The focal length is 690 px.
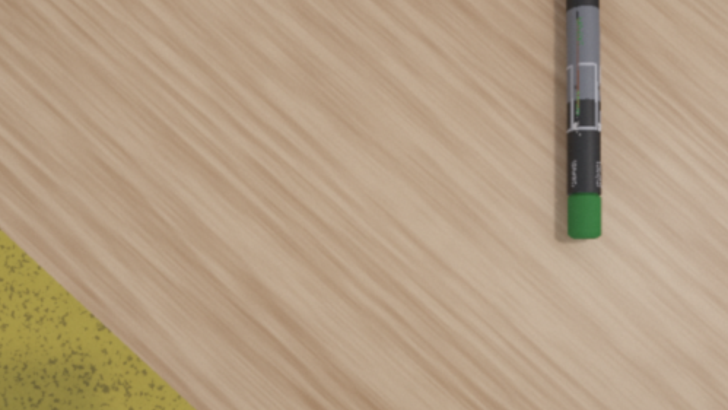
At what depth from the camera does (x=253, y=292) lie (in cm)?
19.2

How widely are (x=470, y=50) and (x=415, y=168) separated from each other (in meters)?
0.04

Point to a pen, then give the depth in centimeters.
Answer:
(584, 101), 19.1 centimeters

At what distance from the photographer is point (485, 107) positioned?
20.0 cm

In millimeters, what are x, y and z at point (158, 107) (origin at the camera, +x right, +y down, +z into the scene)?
(-59, -28, 200)

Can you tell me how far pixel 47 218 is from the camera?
19.5cm

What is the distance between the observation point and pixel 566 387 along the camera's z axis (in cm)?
18.8

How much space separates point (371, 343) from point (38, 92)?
118 mm

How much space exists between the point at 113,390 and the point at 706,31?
20.0 centimetres

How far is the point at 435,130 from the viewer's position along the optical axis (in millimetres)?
199

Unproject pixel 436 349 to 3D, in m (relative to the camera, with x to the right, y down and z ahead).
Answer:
(0.020, 0.040, 0.190)

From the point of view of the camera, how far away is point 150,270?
0.19m

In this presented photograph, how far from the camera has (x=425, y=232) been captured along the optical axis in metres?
0.20

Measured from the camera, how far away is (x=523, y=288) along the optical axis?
0.631ft

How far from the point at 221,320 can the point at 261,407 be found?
0.087 feet
